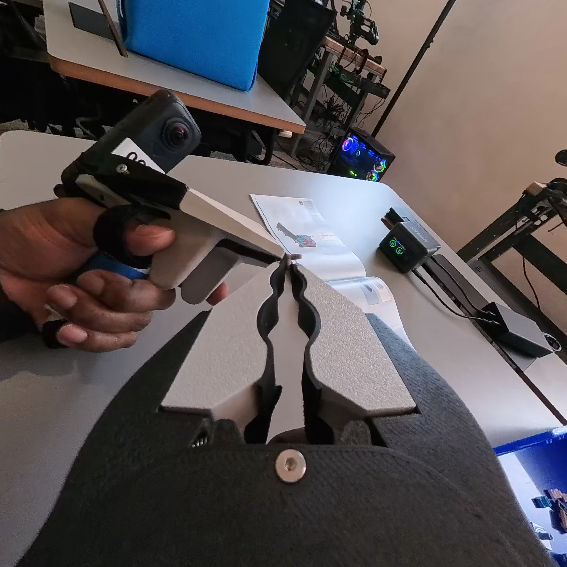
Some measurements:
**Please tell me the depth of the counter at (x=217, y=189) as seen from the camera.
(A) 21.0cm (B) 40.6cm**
(B)

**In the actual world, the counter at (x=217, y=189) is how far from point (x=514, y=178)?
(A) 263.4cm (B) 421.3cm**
(A)

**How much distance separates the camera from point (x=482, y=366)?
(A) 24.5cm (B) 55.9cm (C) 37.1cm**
(C)

